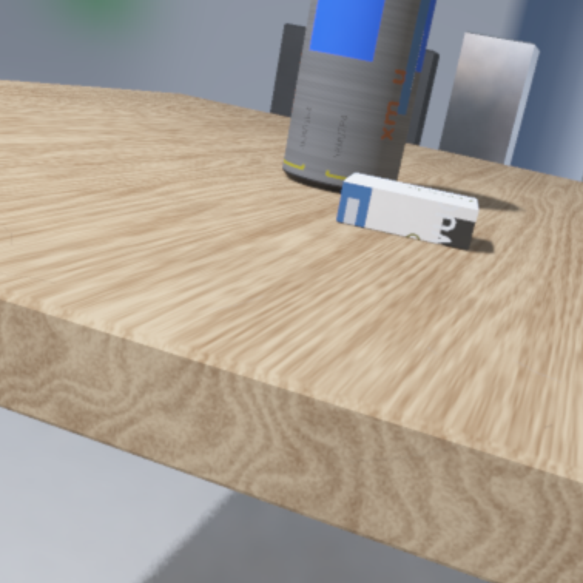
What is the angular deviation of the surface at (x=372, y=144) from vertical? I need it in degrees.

0

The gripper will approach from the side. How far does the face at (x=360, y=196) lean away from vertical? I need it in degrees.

0

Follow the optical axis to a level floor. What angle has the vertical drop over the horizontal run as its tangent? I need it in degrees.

16

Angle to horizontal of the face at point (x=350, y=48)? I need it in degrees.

90

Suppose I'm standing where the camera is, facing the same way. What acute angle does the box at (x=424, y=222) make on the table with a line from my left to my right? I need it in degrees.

12

